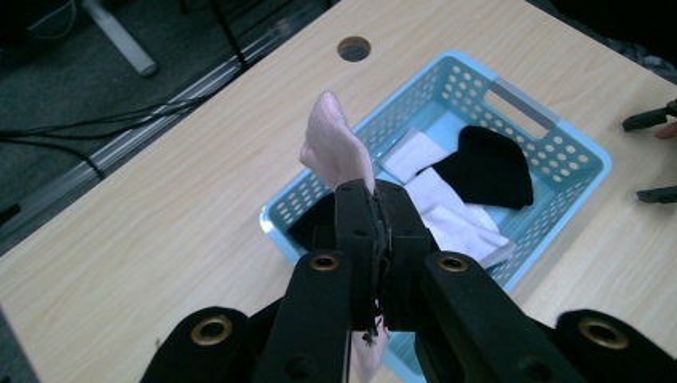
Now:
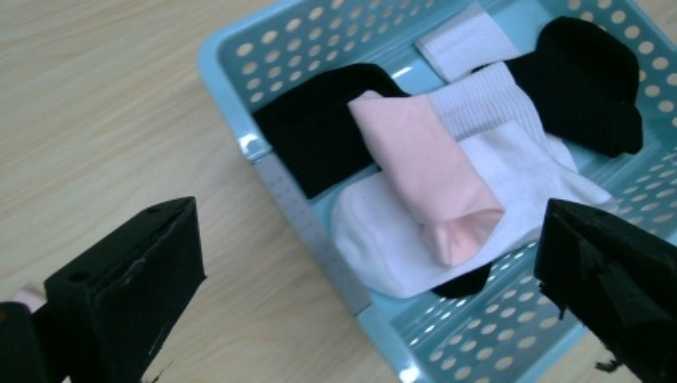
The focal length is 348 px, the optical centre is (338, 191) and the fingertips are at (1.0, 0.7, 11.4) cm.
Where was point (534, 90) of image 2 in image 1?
[456, 178]
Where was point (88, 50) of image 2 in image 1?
[190, 209]
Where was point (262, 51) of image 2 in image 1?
[289, 202]
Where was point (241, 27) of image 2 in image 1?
[277, 198]
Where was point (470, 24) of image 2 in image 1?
[410, 143]
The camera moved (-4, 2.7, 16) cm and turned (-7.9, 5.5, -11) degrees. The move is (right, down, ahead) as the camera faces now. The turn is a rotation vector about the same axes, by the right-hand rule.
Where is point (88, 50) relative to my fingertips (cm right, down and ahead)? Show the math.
Match in image 1: (190, 209)
Lens distortion: small
With the camera's turn undone = (190, 209) rotated by (7.9, -5.5, 11) degrees = (151, 127)
Parallax in y = 127 - 50 = 77 px
Pixels from centre = 127 - 191 = -64 px
Depth = (focal length * move down - pixels from centre * move ahead) / parallax = (348 * 2.7 - (-64) * 16) / 77 = (939.6 - (-1024)) / 77 = 1963.6 / 77 = 25.5 cm
Right of the camera: about -18.6 cm
Down from the camera: about -10.5 cm
From the fingertips = (right, down, depth) - fingertips = (-18.6, -10.5, 25.5) - (1.0, 0.7, 11.4) = (-19.6, -11.2, 14.1) cm
Is that point where the fingertips would close? no
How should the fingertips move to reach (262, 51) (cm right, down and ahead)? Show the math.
Match in image 1: (289, 202)
Lens distortion: small
With the camera's turn undone = (289, 202) rotated by (7.9, -5.5, 11) degrees = (257, 141)
Parallax in y = 141 - 51 = 90 px
Pixels from centre = 141 - 191 = -50 px
Depth = (focal length * move down - pixels from centre * move ahead) / parallax = (348 * 2.7 - (-50) * 16) / 90 = (939.6 - (-800)) / 90 = 1739.6 / 90 = 19.3 cm
Right of the camera = (x - centre x) * depth / focal length = (262 - 338) * 19.3 / 348 = -4.2 cm
Down from the camera = (y - centre y) * depth / focal length = (51 - 191) * 19.3 / 348 = -7.8 cm
From the fingertips = (right, down, depth) - fingertips = (-4.2, -7.8, 19.3) - (1.0, 0.7, 11.4) = (-5.2, -8.5, 7.9) cm
Is that point where the fingertips would close? no
